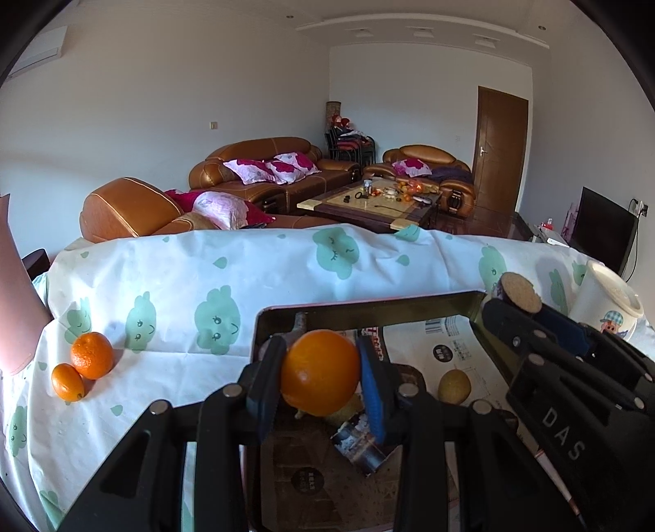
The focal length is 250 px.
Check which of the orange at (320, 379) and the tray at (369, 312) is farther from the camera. the tray
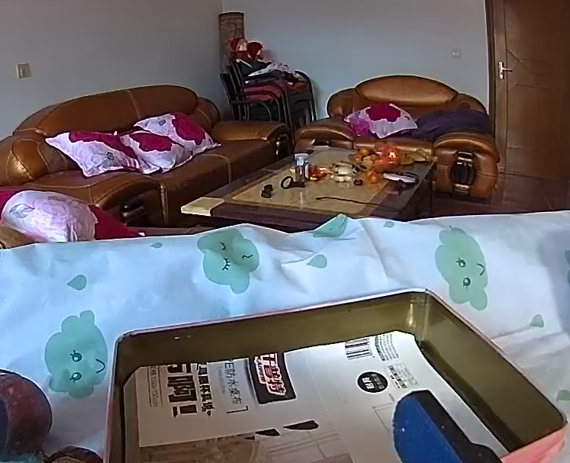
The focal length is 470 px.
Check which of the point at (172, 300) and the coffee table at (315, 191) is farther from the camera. the coffee table at (315, 191)
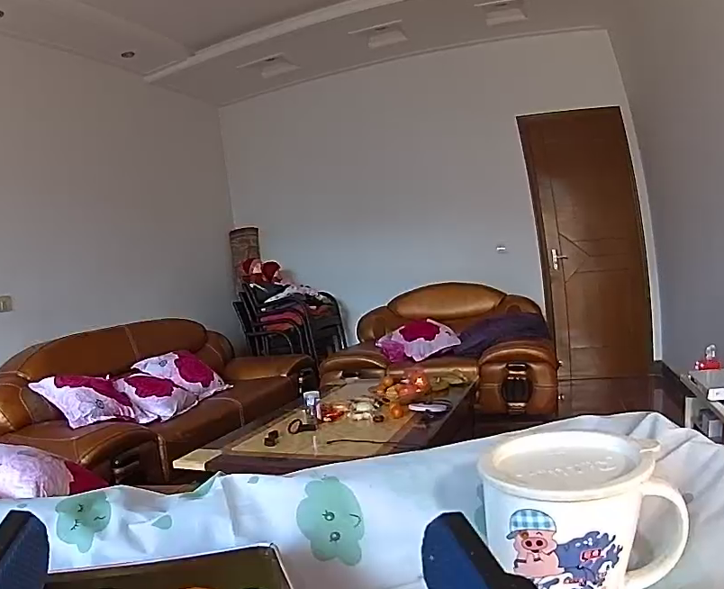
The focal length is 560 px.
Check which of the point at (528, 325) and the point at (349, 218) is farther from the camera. the point at (349, 218)
